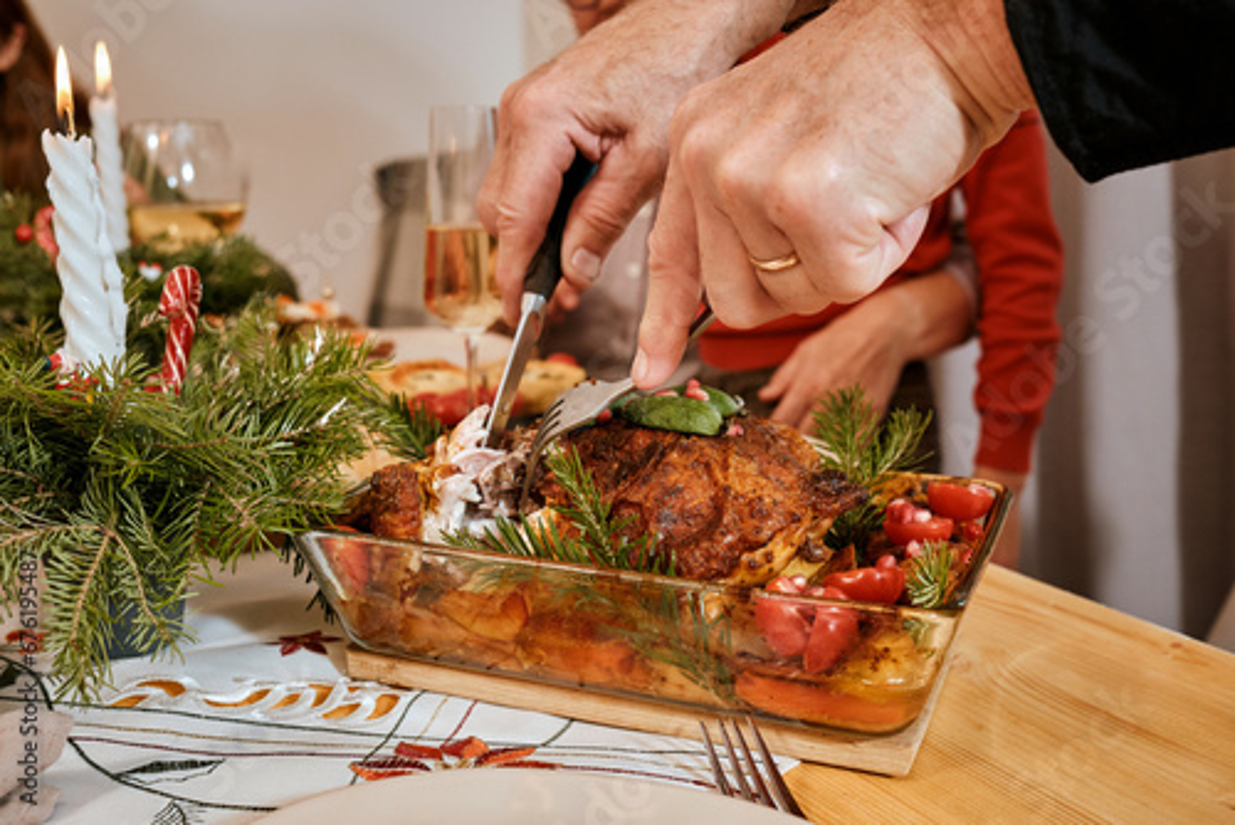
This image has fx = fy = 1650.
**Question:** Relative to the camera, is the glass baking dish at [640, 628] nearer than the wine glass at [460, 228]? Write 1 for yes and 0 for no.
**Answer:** 1

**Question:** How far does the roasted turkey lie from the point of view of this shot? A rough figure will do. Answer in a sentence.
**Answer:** The distance between the camera and the roasted turkey comes out to 33 inches.

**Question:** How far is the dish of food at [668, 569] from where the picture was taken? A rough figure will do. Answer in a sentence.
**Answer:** The camera depth at the dish of food at [668, 569] is 33 inches.

